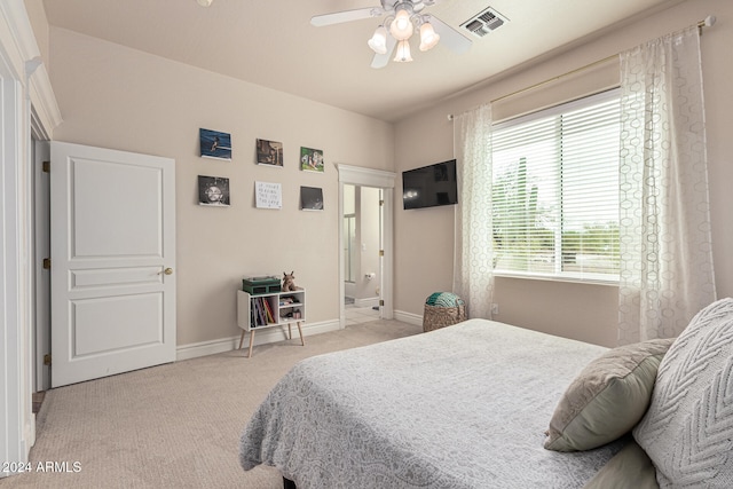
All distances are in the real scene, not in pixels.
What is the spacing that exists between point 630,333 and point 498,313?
4.05ft

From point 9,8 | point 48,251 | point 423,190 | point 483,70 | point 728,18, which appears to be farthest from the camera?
point 423,190

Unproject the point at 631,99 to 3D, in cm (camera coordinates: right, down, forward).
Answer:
(203, -112, 270)

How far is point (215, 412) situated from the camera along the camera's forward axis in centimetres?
238

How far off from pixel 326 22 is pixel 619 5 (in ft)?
7.03

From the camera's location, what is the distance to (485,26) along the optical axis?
2.79 meters

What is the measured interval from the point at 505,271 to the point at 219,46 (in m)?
3.47

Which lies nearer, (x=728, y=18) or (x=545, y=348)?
(x=545, y=348)

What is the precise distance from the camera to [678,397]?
82 centimetres

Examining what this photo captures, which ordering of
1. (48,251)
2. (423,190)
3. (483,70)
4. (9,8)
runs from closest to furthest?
(9,8) < (48,251) < (483,70) < (423,190)

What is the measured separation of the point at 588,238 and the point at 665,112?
1.07 meters

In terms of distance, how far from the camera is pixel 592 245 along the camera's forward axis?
9.98 feet

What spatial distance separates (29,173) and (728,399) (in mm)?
3040

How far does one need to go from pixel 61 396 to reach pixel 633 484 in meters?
3.43

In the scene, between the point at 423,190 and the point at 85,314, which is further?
the point at 423,190

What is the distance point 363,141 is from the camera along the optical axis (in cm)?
479

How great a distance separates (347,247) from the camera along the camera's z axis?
774cm

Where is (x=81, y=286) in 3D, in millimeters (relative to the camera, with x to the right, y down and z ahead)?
(-2324, 346, 2873)

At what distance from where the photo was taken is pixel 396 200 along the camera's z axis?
502 cm

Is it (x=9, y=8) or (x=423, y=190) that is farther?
(x=423, y=190)

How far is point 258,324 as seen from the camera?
356cm

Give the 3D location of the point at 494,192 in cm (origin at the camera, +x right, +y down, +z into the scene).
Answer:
(137, -55, 378)

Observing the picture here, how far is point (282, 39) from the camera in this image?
296 cm
